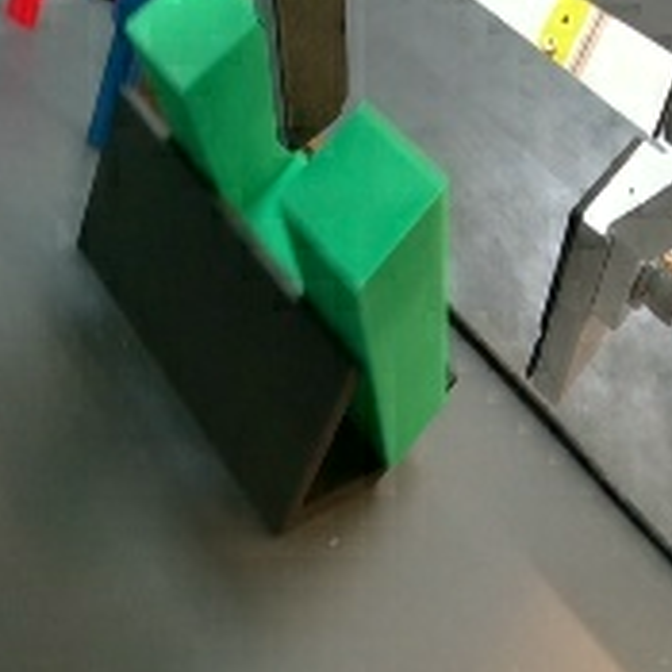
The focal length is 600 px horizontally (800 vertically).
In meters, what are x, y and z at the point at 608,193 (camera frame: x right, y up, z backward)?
(0.045, 0.018, -0.096)

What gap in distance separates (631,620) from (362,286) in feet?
0.66

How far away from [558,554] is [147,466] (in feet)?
0.60

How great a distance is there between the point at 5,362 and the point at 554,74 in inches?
17.07

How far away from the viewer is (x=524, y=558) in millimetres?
246

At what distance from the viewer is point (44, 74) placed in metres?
0.33

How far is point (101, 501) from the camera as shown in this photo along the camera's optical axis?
0.16 metres

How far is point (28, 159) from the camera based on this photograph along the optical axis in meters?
0.26

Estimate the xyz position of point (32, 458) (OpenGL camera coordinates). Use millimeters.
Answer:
(-76, -23, -157)

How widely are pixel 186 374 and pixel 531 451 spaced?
20.5cm

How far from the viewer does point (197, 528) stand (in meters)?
0.17

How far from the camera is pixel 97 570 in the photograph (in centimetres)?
14.5

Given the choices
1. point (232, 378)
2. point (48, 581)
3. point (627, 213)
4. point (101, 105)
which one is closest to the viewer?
point (627, 213)

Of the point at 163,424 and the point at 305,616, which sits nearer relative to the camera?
the point at 305,616

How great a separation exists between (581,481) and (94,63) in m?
0.34

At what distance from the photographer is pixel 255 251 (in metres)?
0.18

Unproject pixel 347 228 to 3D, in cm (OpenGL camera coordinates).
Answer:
(0.3, 1.9, -14.3)

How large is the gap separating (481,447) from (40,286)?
20.2 centimetres

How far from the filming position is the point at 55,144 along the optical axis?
0.917 ft

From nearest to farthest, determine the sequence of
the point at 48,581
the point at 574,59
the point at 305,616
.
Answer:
1. the point at 48,581
2. the point at 305,616
3. the point at 574,59

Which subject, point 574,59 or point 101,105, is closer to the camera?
point 101,105

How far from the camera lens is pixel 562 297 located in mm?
106
